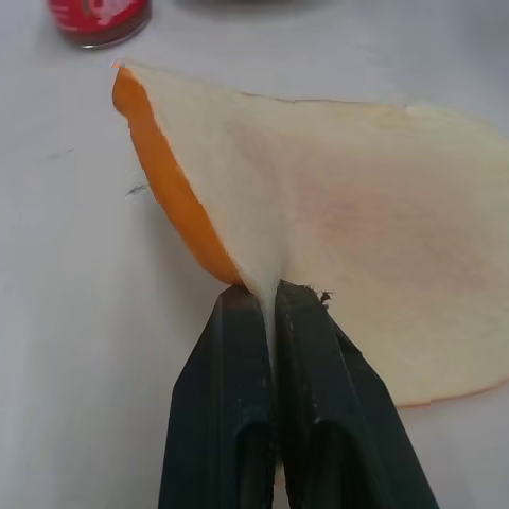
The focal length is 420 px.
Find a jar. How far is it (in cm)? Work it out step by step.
Location: (91, 23)
Endpoints: (56, 23), (145, 23)
Apparent size = 145 - 56 = 89 px
Physical size ≈ 4.9 cm
Distance = focal length · physical size / apparent size = 420 · 4.9 / 89 = 23.1 cm
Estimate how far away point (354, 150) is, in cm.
15.0
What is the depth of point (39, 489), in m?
0.12
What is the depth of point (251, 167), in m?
0.11
